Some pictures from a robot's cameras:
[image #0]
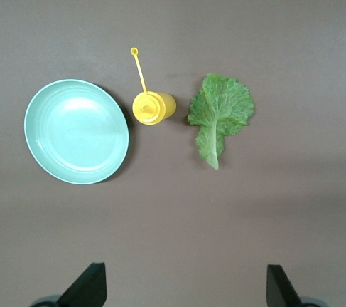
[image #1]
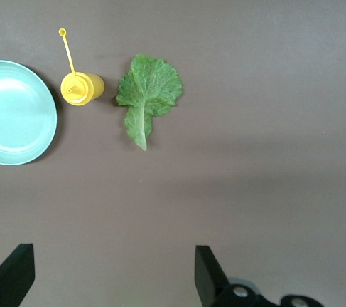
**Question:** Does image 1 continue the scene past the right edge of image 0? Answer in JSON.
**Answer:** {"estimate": "yes"}

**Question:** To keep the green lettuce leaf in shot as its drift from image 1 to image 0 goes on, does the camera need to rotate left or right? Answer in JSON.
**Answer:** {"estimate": "right"}

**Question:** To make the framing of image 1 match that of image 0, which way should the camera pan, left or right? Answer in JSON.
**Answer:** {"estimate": "left"}

